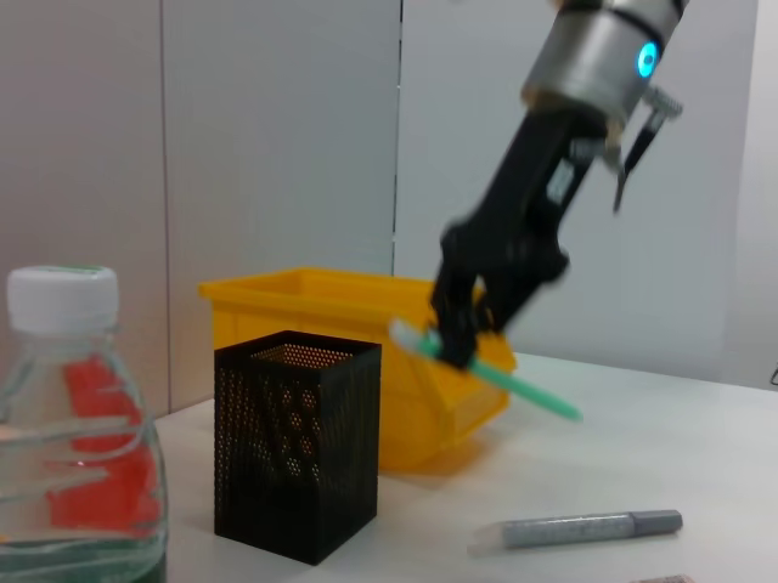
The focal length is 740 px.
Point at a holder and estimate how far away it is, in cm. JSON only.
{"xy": [294, 443], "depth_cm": 39.7}
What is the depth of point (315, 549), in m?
0.399
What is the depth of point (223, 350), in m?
0.417
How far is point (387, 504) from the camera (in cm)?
47.6
